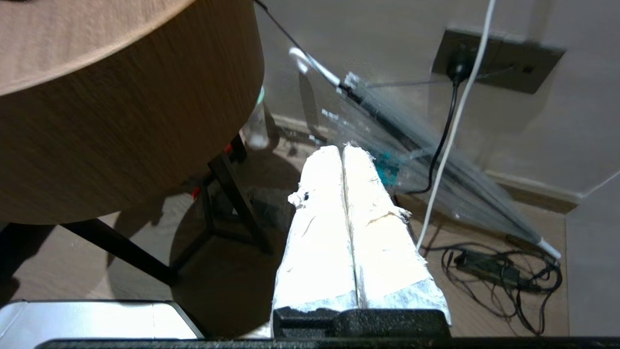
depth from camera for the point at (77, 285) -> 28.9 in.
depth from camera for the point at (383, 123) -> 24.4 in.
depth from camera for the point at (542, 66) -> 19.2 in.
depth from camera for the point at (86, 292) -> 28.6 in.
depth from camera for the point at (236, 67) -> 12.3 in.
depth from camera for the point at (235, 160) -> 35.3 in.
